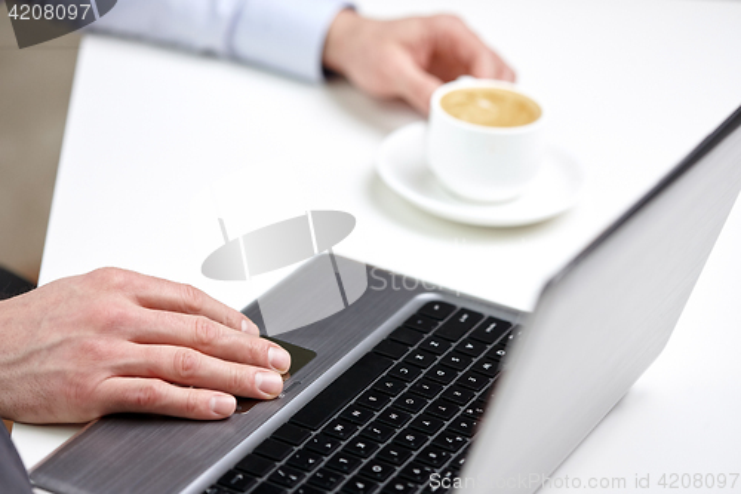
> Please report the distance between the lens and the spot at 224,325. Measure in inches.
It's about 30.1 inches away.
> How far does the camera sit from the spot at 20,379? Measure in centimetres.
Its depth is about 73.3 centimetres.
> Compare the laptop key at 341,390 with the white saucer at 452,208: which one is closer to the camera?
The laptop key is nearer the lens.
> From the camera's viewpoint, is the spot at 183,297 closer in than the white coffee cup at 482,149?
Yes.
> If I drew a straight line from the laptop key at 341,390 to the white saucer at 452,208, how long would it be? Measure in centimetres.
Close to 21.2 centimetres.
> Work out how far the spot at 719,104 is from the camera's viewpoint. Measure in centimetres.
Close to 109.9 centimetres.
